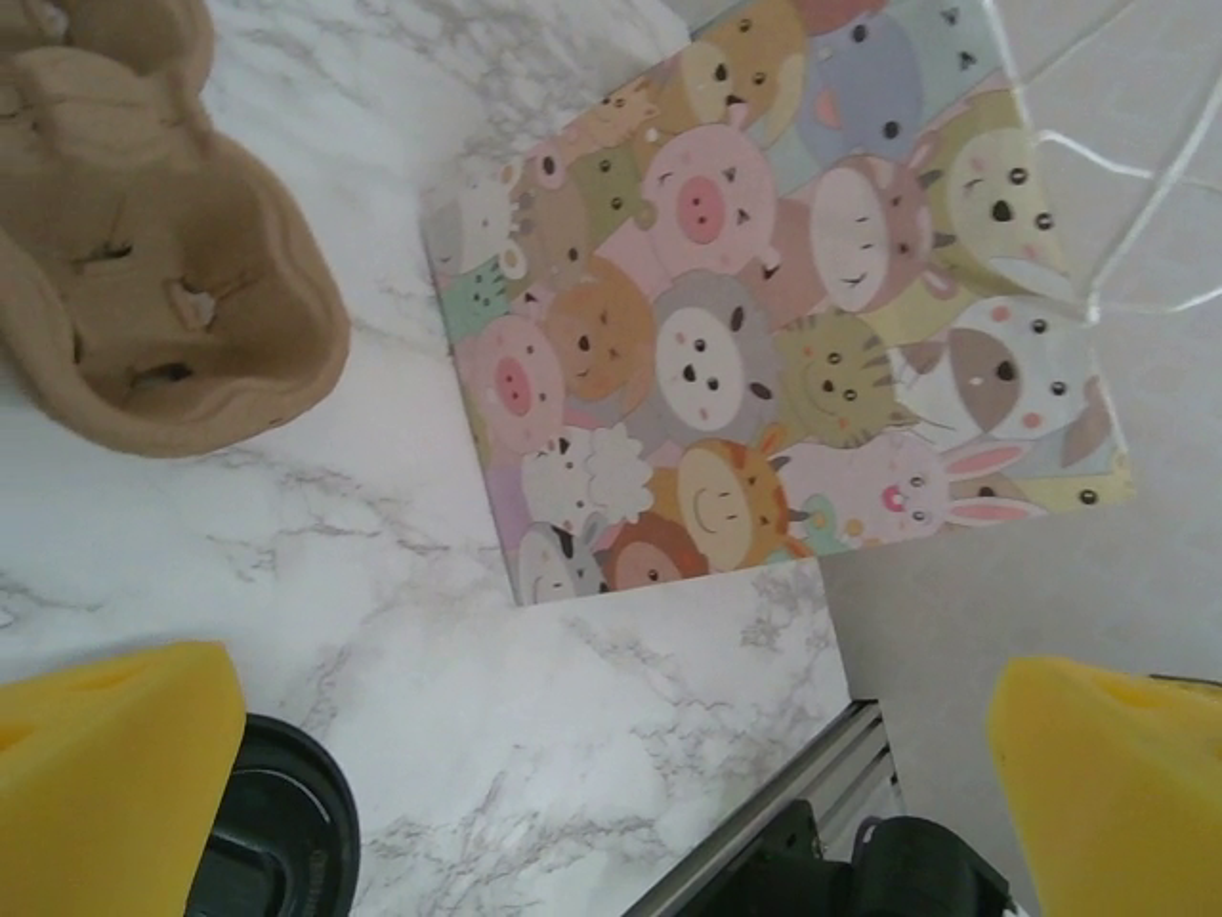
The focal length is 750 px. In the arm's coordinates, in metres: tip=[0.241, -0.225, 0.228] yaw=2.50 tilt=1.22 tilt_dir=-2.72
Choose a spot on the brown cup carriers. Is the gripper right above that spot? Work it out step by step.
Brown cup carriers: at (153, 287)
Spot straight below the gripper: (27, 747)
Offset right in the image: about -0.012 m (as if seen from straight overhead; perspective puts the point's pixel right of the landing spot)
Offset up in the image: about 0.152 m
Image right, in the arm's axes = (cos(yaw), sin(yaw)) = (cos(2.50), sin(2.50)) = (-0.801, 0.598)
Image up, in the arm's axes = (-sin(yaw), cos(yaw)) = (-0.598, -0.801)
Move = offset right * image right + offset up * image up = -0.012 * (-0.801, 0.598) + 0.152 * (-0.598, -0.801) = (-0.081, -0.129) m
Target = tip + move = (0.241, -0.225) + (-0.081, -0.129) = (0.160, -0.354) m
Distance to move = sqrt((-0.081)^2 + (-0.129)^2) = 0.152 m
Lined up (within 0.02 m)? 0.152 >= 0.02, so no
